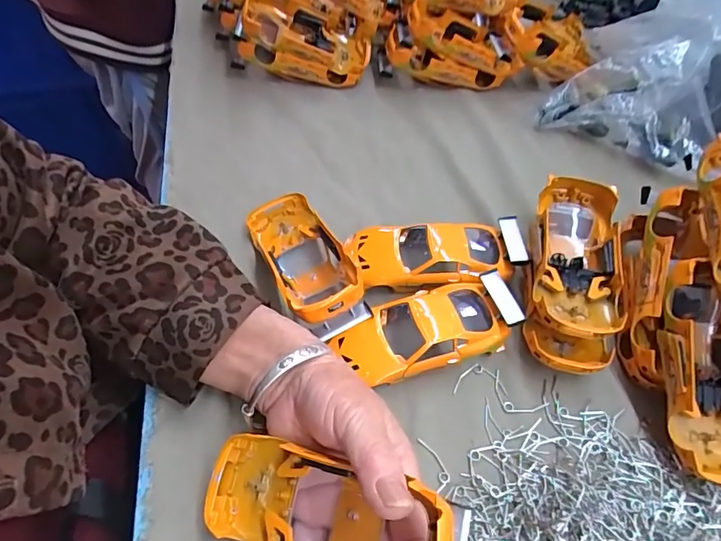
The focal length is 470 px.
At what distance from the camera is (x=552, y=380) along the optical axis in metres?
0.32

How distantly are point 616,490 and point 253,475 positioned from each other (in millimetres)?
212

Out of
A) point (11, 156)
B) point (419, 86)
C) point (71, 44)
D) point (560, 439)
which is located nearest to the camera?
point (11, 156)

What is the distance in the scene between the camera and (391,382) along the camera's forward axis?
1.023 feet

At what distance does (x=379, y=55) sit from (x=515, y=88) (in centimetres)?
15.9

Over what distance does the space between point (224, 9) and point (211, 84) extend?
8.0 centimetres

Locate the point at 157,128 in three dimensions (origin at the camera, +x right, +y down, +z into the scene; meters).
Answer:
(-0.341, -0.238, 0.793)

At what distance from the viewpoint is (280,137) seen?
45.7cm

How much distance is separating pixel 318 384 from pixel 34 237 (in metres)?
0.18

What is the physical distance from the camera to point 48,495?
0.21m

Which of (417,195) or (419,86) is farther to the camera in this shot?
(419,86)

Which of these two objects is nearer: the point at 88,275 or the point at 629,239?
the point at 88,275

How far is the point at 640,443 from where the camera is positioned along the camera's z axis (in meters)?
0.30

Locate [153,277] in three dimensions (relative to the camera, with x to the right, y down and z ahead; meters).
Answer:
(-0.124, 0.004, 0.284)

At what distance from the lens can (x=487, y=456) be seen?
290 millimetres

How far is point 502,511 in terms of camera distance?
271 millimetres

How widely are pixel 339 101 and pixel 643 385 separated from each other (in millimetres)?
378

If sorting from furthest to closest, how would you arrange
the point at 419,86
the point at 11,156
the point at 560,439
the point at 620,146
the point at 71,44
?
the point at 71,44
the point at 419,86
the point at 620,146
the point at 560,439
the point at 11,156

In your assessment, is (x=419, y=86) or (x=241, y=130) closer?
(x=241, y=130)

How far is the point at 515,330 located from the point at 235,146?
30.2cm

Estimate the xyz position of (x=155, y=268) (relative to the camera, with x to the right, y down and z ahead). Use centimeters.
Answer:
(-12.4, -0.1, 28.5)

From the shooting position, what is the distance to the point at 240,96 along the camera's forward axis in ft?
1.63

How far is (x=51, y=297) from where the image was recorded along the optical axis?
25.8cm
